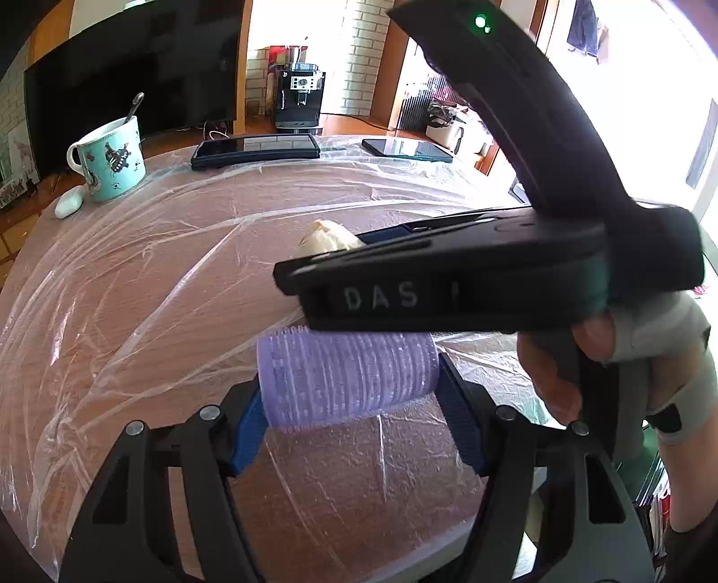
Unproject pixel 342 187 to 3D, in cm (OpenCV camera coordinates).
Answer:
(-1.5, -10.9, 26.8)

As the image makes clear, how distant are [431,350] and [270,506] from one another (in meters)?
0.101

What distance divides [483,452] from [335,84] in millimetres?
1848

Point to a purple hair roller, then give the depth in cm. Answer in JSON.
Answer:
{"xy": [346, 377], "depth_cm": 9.5}

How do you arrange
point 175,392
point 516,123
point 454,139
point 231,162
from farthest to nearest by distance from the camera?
point 454,139 > point 231,162 > point 175,392 > point 516,123

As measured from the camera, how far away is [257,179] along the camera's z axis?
0.255 metres

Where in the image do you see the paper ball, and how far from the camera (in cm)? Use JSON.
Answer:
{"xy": [330, 236], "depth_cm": 13.6}

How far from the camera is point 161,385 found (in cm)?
11.4

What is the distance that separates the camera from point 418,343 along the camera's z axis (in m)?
0.107

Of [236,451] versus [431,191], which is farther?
[431,191]

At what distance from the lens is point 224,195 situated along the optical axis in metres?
0.230

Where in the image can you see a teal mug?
[112, 157]

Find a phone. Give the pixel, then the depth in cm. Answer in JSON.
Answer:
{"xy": [406, 150], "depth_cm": 36.9}

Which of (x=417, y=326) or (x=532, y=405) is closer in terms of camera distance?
(x=417, y=326)

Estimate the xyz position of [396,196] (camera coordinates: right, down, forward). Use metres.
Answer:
(0.042, -0.101, 0.274)

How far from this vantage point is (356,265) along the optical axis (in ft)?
0.219

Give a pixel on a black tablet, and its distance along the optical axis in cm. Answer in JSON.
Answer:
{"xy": [256, 150], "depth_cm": 27.6}

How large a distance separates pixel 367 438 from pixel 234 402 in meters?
0.070

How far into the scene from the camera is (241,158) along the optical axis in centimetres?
27.0

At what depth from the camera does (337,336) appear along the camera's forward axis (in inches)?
4.02

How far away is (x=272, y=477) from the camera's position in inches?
3.96

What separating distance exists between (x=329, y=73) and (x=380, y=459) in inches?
71.83
